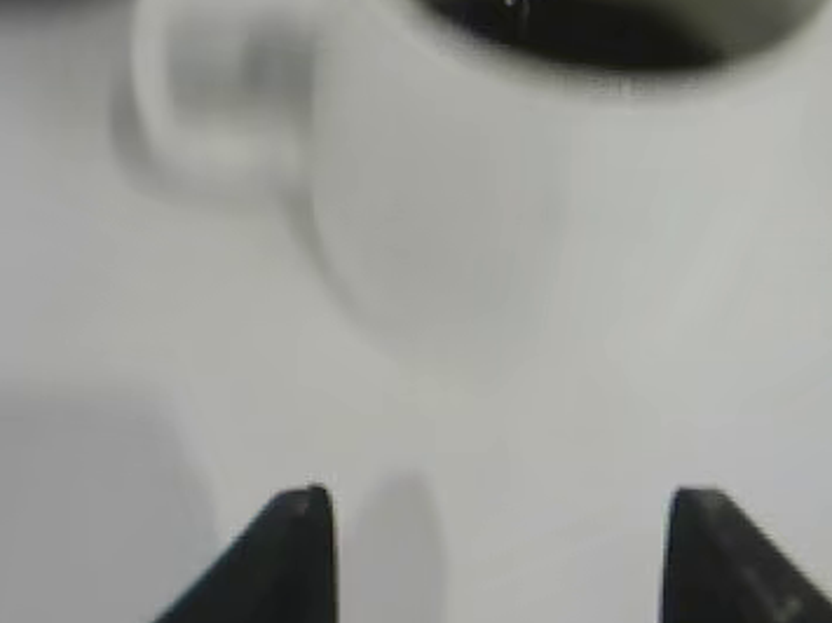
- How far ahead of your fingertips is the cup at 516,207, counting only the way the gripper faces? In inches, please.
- 2.8 in
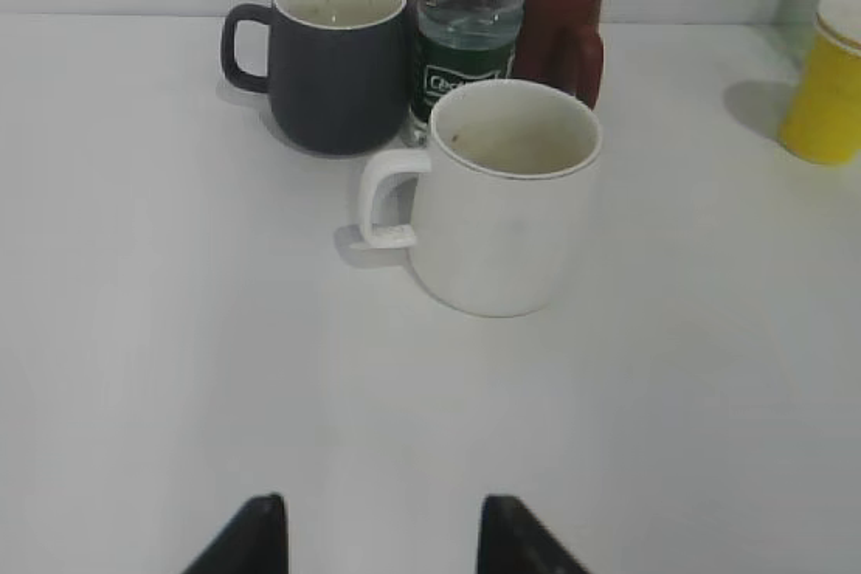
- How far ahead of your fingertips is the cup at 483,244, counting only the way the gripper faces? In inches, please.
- 10.0 in
